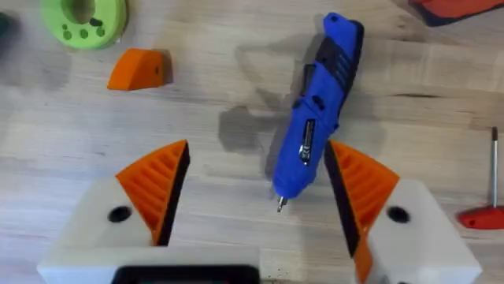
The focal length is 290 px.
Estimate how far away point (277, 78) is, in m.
0.334
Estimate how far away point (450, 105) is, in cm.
33.2
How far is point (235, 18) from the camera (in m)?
0.322
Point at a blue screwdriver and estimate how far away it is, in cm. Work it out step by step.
Pixel: (329, 73)
Endpoints: (285, 204), (347, 19)
Span in the image = √((347 - 285)² + (204 - 19)²) = 195 px
Actual span ≈ 21.2 cm
Depth = focal length · actual span / span in the image = 290 · 21.2 / 195 = 31.5 cm
